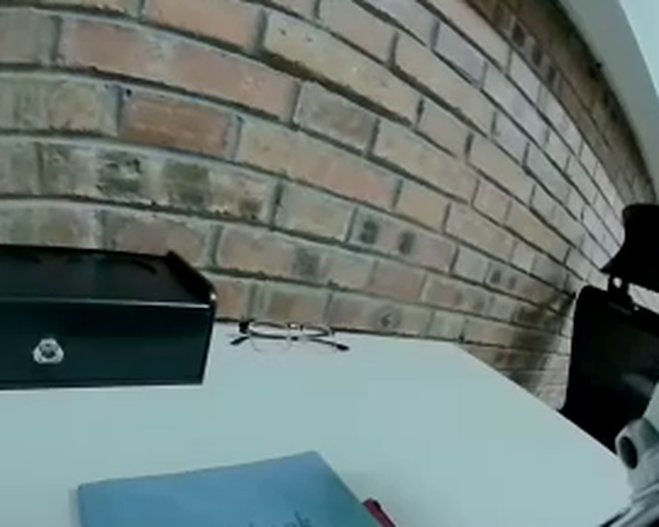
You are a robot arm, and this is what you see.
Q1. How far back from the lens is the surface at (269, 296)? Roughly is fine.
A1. approximately 18 inches

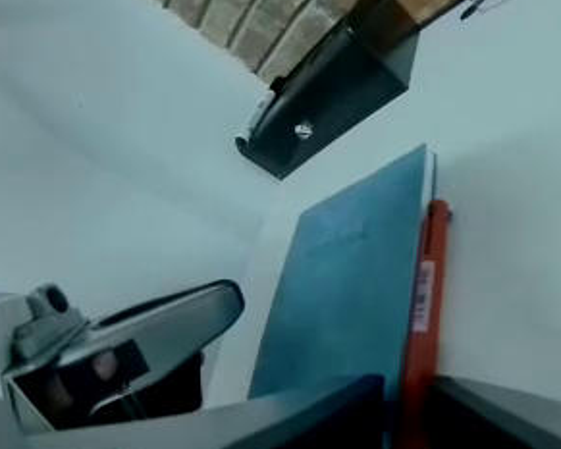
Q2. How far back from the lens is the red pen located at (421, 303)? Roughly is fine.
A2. approximately 4 inches

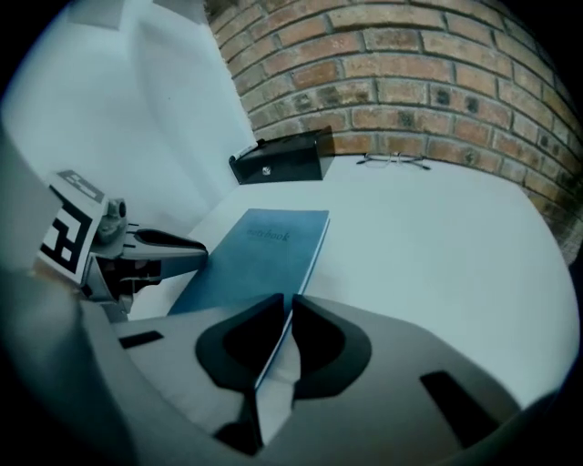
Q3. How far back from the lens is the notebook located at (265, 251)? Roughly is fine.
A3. approximately 6 inches

